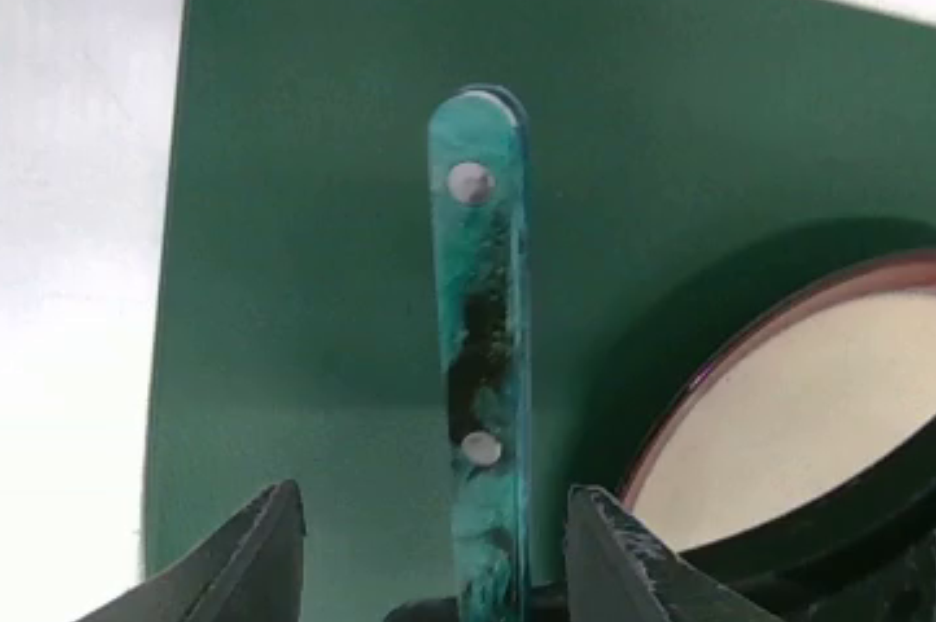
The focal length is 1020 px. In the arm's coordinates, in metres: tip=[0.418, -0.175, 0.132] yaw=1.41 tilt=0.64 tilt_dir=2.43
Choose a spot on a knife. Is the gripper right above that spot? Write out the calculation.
Knife: at (499, 335)
Where the gripper would land: (269, 311)
Gap right in the picture ≈ 0.012 m
Gap up in the picture ≈ 0.023 m (measured parallel to the ground, though from here the point appears below the landing spot)
Picture right, in the arm's axes = (cos(yaw), sin(yaw)) = (cos(1.41), sin(1.41)) = (0.160, 0.987)
Picture up, in the arm's axes = (-sin(yaw), cos(yaw)) = (-0.987, 0.160)
Move = gap right × picture right + gap up × picture up = 0.012 × (0.160, 0.987) + 0.023 × (-0.987, 0.160) = (-0.021, 0.016) m
Target = tip + move = (0.418, -0.175) + (-0.021, 0.016) = (0.397, -0.159) m
Length of the move = √((-0.021)² + 0.016²) = 0.026 m
Lined up (within 0.02 m)? 0.026 ≥ 0.02, so no
